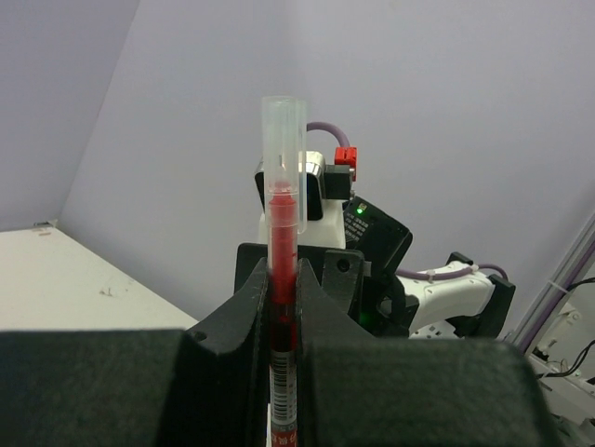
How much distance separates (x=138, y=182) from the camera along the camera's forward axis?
2.800 feet

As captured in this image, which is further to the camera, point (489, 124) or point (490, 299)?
point (489, 124)

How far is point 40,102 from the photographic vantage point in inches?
28.29

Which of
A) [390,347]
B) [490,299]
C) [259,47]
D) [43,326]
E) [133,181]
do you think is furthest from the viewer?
[133,181]

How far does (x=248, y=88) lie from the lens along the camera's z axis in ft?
2.54

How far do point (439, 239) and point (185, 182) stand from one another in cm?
56.2

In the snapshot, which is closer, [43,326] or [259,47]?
[43,326]

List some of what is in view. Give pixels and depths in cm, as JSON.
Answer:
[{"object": "red pen", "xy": [282, 233], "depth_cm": 11.3}]

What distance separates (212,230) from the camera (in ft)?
2.68

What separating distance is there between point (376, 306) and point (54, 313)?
1.846 feet

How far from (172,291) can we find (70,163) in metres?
0.39

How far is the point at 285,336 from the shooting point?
0.12 m

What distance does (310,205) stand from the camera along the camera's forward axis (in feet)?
0.75

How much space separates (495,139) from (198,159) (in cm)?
61.1

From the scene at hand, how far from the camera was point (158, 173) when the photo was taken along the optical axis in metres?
0.84

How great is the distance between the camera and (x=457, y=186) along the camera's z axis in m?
0.69

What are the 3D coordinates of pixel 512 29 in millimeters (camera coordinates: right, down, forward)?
(377, -354, 645)

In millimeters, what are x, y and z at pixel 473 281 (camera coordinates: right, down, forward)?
(215, 70, 454)
